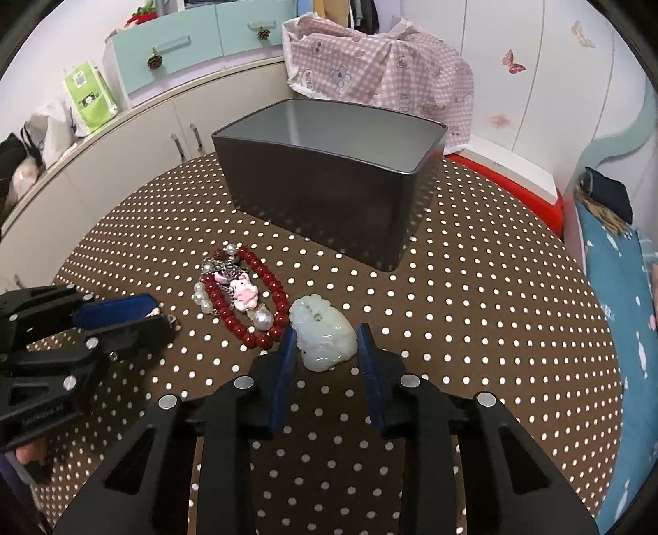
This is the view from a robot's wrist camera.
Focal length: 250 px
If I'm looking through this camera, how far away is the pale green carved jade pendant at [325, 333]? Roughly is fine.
Looks like 12 centimeters.
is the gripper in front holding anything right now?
nothing, its jaws look open and empty
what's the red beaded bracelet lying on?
it's lying on the round table with the brown polka dot cover.
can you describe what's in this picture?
a gripper reaches over a round table with a brown polka dot cover holding a dark open bin, some beaded jewelry and a pale carved piece, with cabinets and a bed in the background.
